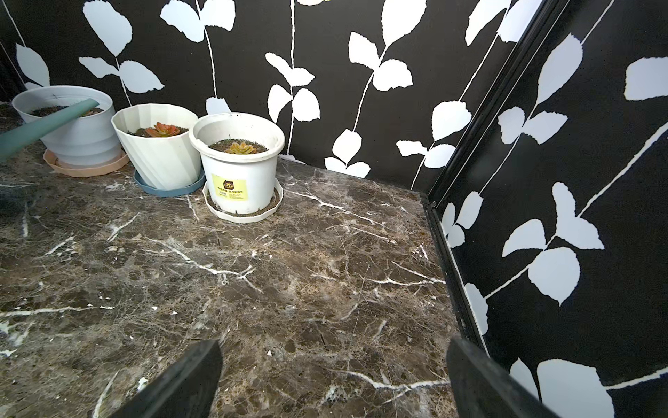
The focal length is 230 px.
the round white pot seen at <240, 176> physical width: 153 mm
